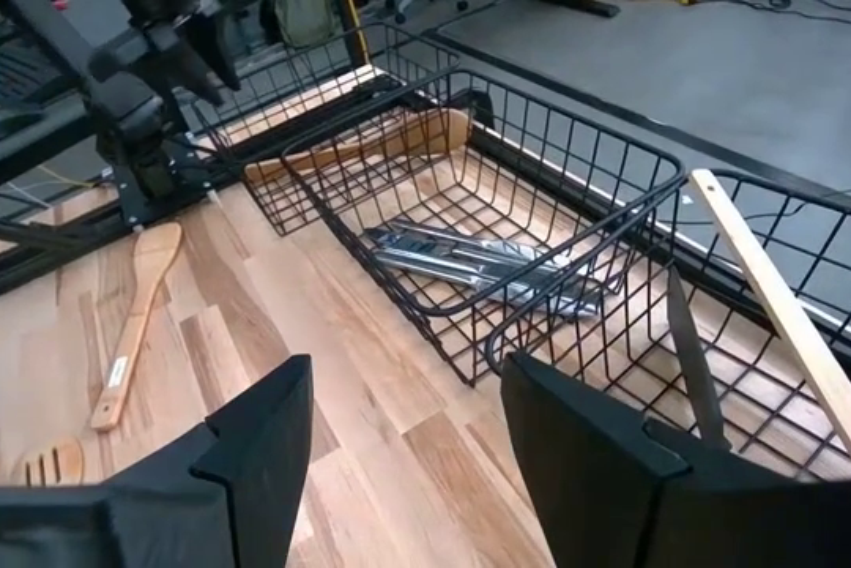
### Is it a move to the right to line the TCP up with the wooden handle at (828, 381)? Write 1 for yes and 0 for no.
1

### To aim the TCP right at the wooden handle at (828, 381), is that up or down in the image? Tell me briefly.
Down.

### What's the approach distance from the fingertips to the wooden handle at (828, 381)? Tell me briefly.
126 mm forward.

